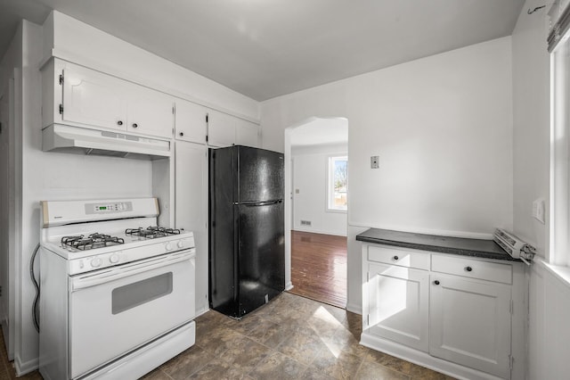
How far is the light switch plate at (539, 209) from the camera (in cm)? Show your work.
Opposite edges: (541, 198), (541, 223)
Actual span ≈ 13.8 cm
Span in pixels = 223 - 198 = 25 px
Focal length ≈ 250 px
Distance = focal length × actual span / span in pixels = 250 × 13.8 / 25 = 138.0 cm
